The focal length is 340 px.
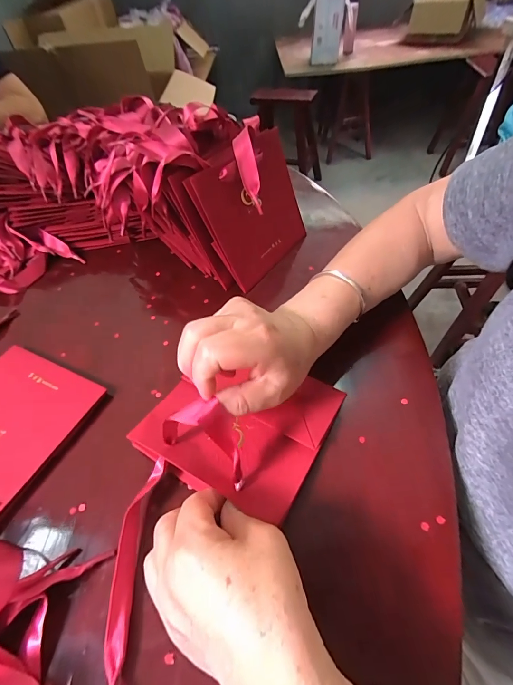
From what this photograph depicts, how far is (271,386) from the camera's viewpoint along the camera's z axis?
24.9cm

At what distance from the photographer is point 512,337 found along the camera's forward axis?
0.233 metres

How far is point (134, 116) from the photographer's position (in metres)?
0.427

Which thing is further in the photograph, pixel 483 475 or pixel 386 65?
pixel 386 65

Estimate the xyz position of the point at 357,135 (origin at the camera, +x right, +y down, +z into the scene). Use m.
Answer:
(0.724, -1.489, 2.379)

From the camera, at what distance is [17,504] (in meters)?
0.281

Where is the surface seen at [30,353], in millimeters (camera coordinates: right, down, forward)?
(-248, 11, 371)

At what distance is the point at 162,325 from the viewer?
392 millimetres

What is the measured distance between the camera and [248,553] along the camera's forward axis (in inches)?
7.53

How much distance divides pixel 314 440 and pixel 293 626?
12.8 centimetres

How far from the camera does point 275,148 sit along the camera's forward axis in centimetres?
38.9

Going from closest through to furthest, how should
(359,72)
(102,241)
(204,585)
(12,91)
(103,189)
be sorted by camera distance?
1. (204,585)
2. (103,189)
3. (102,241)
4. (12,91)
5. (359,72)

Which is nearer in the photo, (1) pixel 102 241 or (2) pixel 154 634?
(2) pixel 154 634

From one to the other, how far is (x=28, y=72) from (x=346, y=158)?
2.018 metres

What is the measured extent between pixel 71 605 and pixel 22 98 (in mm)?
1103

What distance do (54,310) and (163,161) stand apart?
0.775 feet

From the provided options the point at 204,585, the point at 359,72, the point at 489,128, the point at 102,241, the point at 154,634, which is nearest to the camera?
the point at 204,585

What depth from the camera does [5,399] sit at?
33.7cm

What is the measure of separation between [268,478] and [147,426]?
110 mm

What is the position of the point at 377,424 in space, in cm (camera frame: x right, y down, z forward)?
(11.7, 7.8, 33.3)

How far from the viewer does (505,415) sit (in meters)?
0.238

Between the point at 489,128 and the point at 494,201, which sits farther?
the point at 489,128

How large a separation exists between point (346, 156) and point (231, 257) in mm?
2544
